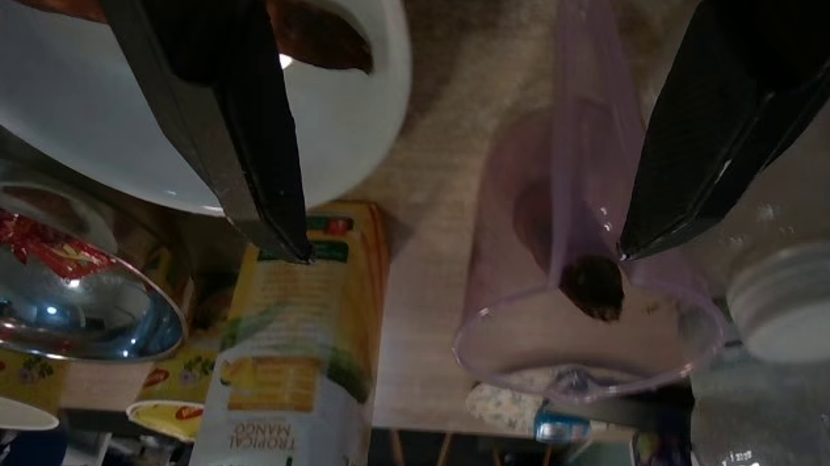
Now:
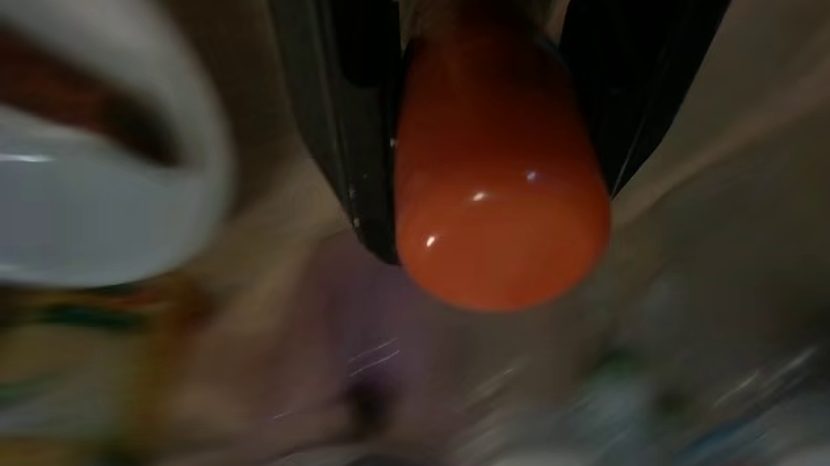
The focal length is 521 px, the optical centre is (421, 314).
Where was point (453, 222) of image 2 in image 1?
moved
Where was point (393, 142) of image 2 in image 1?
moved
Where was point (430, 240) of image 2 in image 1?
moved
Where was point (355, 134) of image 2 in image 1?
moved
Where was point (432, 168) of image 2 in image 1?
moved
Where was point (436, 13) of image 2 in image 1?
moved
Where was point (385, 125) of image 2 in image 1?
moved
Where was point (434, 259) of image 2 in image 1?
moved
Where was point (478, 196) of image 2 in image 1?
moved
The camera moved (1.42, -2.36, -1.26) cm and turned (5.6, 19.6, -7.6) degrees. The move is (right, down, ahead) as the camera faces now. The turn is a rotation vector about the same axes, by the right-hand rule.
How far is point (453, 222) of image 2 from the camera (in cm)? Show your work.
In image 1: it moved, so can't triangulate
Depth ≈ 6.3 cm
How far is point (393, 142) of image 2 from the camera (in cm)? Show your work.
In image 1: it moved, so can't triangulate
Depth ≈ 7.2 cm
